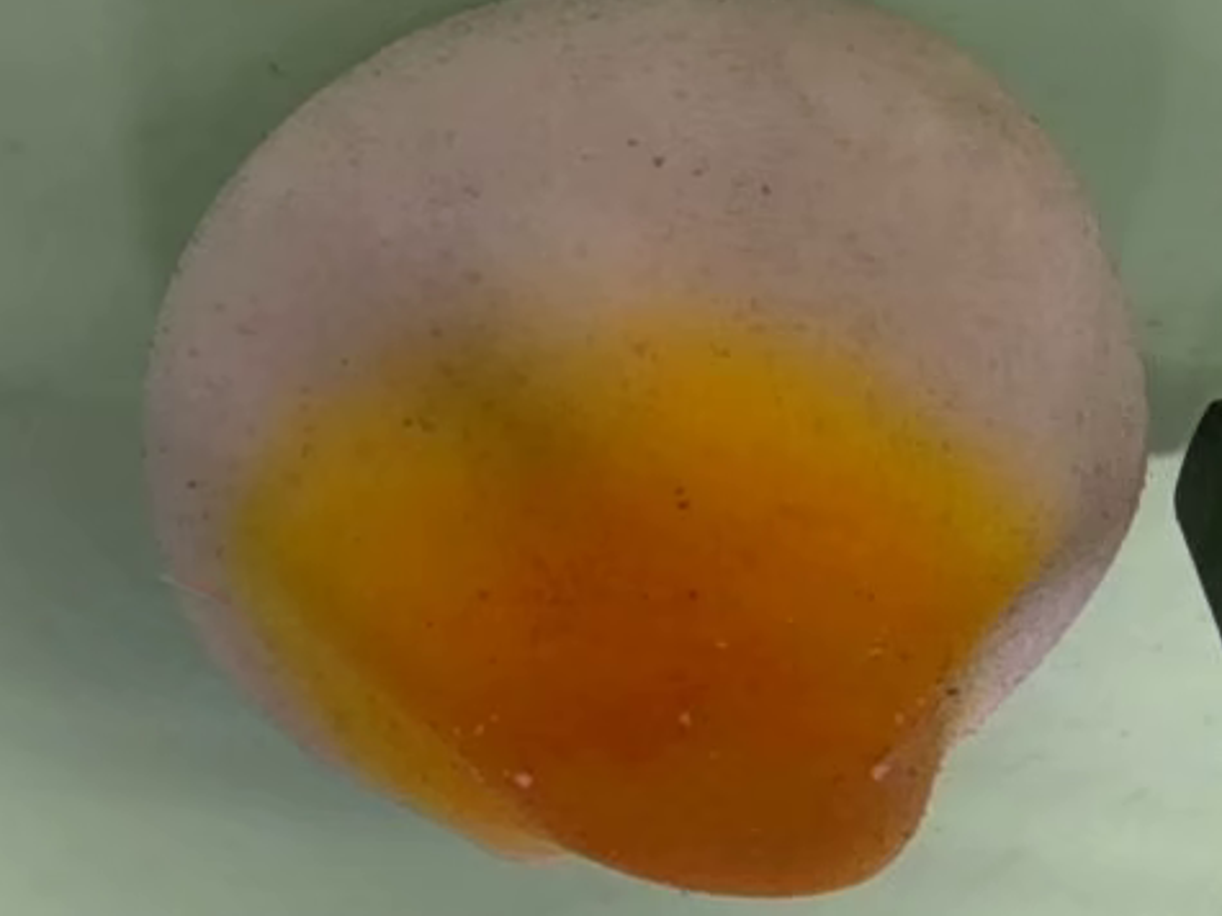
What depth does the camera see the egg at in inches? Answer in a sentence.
I'd say 4 in.
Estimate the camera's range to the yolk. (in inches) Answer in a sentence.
I'd say 4 in.
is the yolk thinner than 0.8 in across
no
